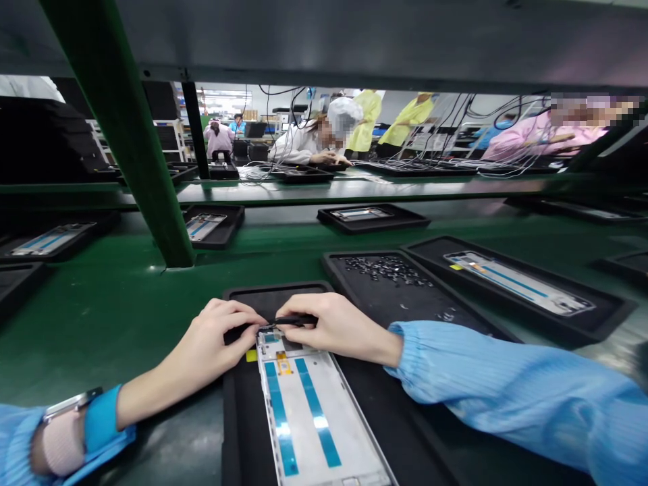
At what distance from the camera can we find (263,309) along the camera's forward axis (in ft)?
0.873

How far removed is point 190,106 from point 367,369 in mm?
1003

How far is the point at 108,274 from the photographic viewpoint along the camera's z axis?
0.863ft

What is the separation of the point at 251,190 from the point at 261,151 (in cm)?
263.2

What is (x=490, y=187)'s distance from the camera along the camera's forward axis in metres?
1.492

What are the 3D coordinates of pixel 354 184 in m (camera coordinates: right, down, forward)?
(0.480, -1.354, 3.983)

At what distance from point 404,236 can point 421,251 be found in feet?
0.262

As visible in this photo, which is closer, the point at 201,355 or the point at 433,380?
the point at 201,355

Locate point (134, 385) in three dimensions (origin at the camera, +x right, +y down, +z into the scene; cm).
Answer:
(-15.2, 15.7, 13.9)

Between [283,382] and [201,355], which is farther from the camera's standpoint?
[283,382]

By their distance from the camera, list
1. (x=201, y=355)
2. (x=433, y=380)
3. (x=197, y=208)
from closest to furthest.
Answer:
(x=201, y=355) → (x=433, y=380) → (x=197, y=208)

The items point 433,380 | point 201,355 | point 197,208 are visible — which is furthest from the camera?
point 197,208

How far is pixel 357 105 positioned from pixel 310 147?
33.0cm

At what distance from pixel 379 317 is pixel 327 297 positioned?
0.362ft

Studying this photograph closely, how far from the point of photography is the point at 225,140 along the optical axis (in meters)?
3.458

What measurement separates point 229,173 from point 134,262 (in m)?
0.753

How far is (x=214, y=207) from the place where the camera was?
0.553m

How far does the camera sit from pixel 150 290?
10.11 inches

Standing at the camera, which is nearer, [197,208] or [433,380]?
[433,380]

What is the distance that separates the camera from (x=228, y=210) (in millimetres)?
549

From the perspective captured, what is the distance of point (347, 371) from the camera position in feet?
0.749

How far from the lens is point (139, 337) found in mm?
201

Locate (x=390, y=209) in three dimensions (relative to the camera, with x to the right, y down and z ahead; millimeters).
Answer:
(187, -135, 722)
